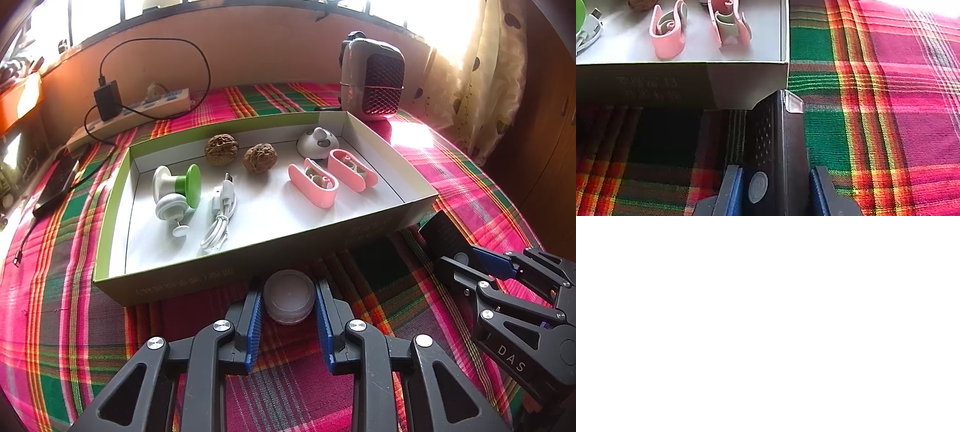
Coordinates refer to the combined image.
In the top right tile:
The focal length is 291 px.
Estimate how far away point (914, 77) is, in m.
0.171
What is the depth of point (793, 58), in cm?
18.1
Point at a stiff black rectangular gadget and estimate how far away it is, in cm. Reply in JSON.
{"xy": [775, 163], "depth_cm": 10.6}
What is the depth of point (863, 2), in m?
0.230
